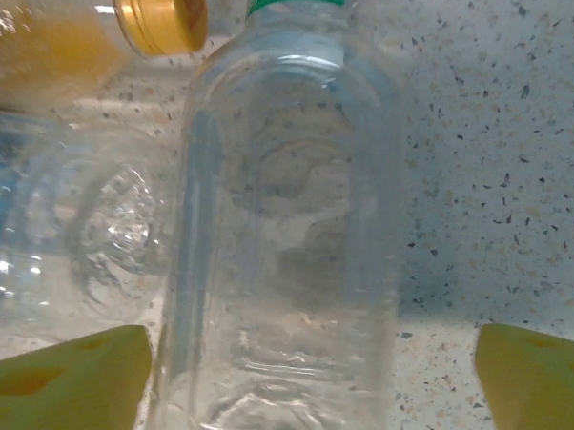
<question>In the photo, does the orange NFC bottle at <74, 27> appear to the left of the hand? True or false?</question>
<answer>true</answer>
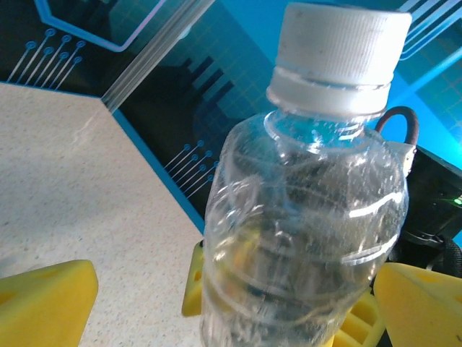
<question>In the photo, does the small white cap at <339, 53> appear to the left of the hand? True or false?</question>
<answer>false</answer>
